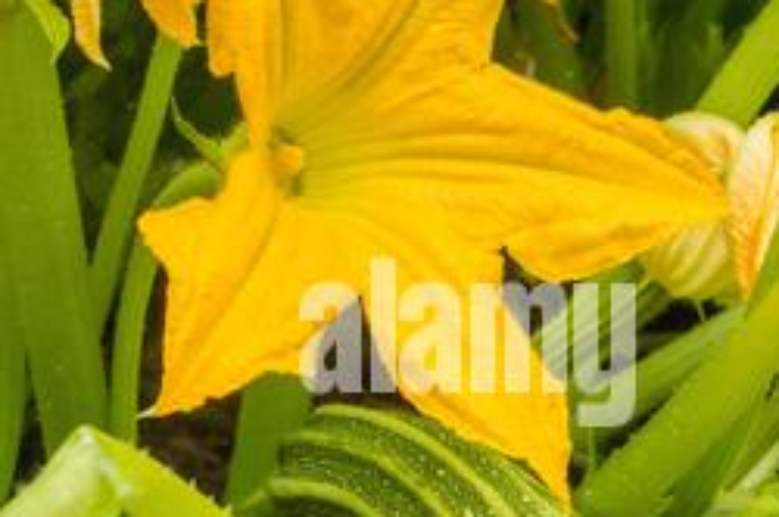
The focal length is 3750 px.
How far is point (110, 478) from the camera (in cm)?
85.7
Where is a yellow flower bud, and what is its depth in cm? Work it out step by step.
Location: (749, 207)
Endpoints: (696, 300), (764, 116)
Span in pixels = √((764 - 696)² + (300 - 116)²) = 196 px
Physical span ≈ 5.4 cm
Depth = focal length × physical span / span in pixels = 3750 × 5.4 / 196 = 103.3 cm
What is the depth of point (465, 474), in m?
1.003
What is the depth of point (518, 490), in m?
1.000
